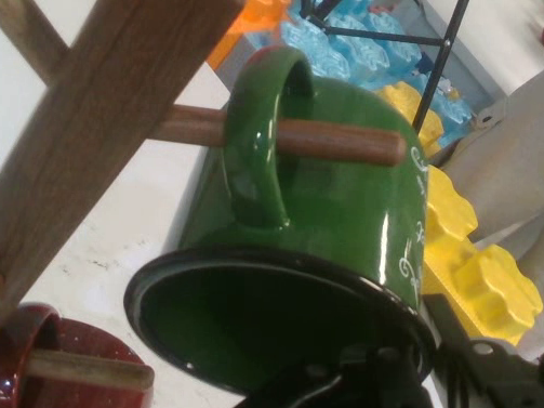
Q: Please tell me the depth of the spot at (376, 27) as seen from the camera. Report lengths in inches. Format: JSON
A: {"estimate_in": 48.7}
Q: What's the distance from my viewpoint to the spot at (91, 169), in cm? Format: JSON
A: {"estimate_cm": 15.7}
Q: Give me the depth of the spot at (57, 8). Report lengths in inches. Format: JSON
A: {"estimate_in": 23.2}
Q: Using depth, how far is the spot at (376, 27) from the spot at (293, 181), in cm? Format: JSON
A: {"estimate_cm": 114.1}
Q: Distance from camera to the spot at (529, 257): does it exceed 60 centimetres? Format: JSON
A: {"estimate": true}
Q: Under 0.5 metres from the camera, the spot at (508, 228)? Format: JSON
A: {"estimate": false}
